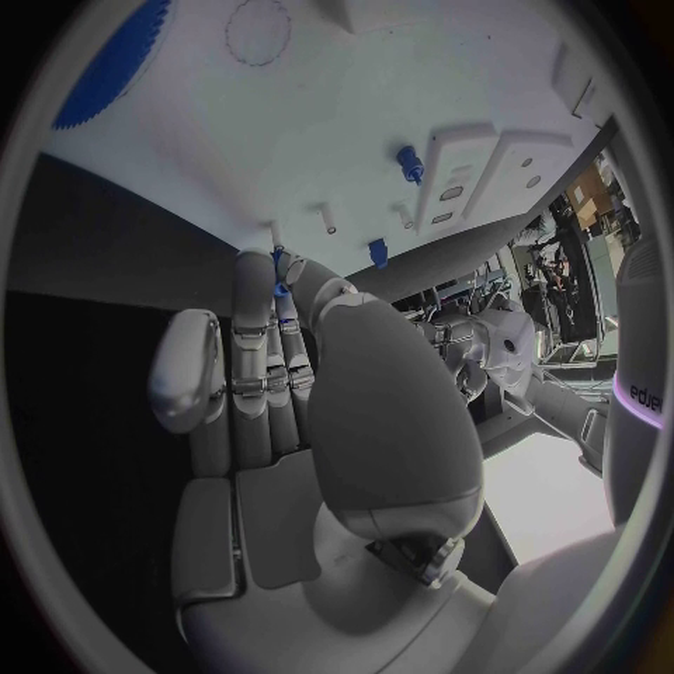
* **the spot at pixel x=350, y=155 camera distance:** 9.2 centimetres
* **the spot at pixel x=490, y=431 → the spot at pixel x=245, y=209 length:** 355.3 centimetres
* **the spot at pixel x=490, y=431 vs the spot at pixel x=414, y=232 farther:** the spot at pixel x=490, y=431
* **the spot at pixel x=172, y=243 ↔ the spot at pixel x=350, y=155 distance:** 13.0 centimetres
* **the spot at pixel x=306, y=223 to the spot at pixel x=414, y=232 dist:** 13.7 centimetres
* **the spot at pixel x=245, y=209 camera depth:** 10.4 centimetres
